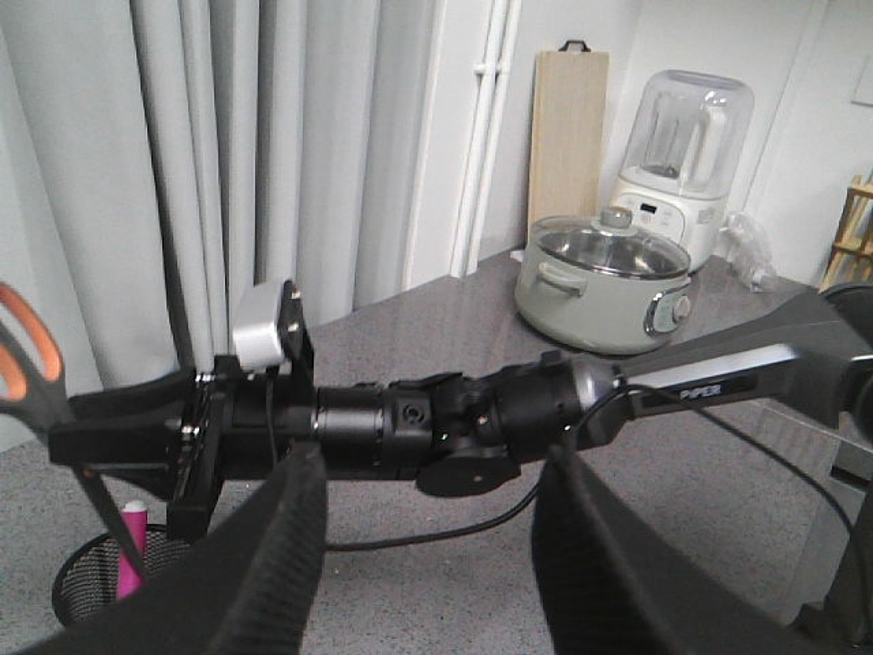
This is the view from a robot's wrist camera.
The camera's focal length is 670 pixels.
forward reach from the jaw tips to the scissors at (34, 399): 20.4cm
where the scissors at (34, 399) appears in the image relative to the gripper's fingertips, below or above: above
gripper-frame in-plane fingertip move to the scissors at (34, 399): 19.7cm left, 9.2cm down
